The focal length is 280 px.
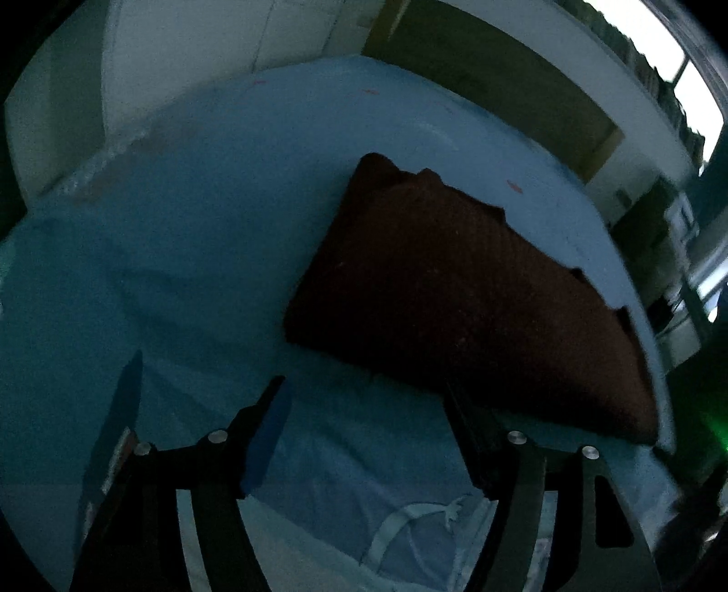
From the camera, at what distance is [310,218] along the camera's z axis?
0.603 ft

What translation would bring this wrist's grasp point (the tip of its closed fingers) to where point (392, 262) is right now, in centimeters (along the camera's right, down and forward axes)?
(1.7, -5.9, 3.2)

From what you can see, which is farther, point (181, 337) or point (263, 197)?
point (263, 197)

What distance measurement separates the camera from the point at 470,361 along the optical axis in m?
0.146

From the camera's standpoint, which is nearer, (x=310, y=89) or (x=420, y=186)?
(x=420, y=186)

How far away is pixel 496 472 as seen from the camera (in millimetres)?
63

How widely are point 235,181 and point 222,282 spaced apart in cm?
9.3

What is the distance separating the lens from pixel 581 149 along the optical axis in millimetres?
1118

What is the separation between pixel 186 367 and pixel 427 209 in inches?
7.57

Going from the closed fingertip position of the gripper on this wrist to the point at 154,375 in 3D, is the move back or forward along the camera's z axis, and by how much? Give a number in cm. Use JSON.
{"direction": "back", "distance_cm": 2.8}

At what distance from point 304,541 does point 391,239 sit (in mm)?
171

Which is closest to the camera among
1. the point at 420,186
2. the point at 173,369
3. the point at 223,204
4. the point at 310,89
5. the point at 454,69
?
the point at 173,369

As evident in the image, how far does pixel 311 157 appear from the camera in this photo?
0.229 metres

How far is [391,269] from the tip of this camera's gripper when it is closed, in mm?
63

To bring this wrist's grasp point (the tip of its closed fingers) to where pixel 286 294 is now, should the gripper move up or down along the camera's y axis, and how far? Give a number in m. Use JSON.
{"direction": "up", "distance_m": 0.040}

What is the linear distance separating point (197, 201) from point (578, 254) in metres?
0.549

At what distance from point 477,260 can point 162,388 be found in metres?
0.211

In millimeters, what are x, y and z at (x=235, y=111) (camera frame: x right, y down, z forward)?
(-152, -227, 248)

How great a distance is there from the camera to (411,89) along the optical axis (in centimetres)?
61.4

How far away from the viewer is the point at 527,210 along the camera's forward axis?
376 mm

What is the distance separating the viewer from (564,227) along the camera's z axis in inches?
17.39

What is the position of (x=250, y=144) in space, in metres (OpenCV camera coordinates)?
(-0.106, -0.148, 0.215)

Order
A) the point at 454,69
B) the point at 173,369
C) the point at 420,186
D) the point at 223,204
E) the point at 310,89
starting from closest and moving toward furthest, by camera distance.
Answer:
1. the point at 173,369
2. the point at 223,204
3. the point at 420,186
4. the point at 310,89
5. the point at 454,69

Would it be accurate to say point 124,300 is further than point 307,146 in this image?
No

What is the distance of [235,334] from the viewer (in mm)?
129

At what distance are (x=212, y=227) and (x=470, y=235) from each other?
188mm

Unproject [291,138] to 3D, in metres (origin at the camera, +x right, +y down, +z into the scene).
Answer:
(-0.073, -0.165, 0.240)
